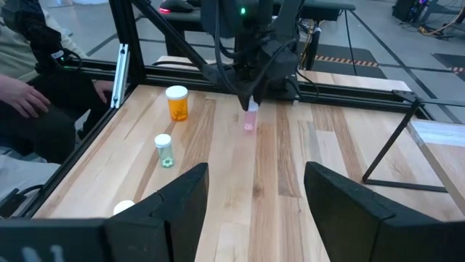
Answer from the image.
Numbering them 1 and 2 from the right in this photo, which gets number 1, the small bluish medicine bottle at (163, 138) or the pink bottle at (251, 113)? The pink bottle
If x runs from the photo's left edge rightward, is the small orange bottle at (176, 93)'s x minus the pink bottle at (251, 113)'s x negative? Yes
